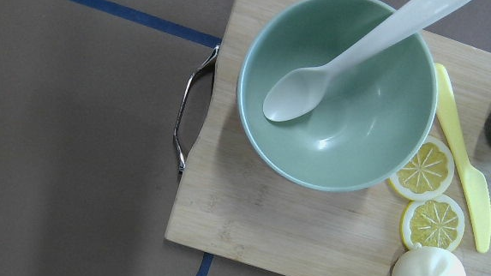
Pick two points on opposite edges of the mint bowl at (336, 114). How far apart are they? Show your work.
Physical span ≈ 13.6 cm
Edge pixels: (266, 24), (407, 161)
Span in pixels = √((407 − 266)² + (161 − 24)²) = 197 px
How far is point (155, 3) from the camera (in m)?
0.343
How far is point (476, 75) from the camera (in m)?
0.348
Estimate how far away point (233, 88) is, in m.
0.339
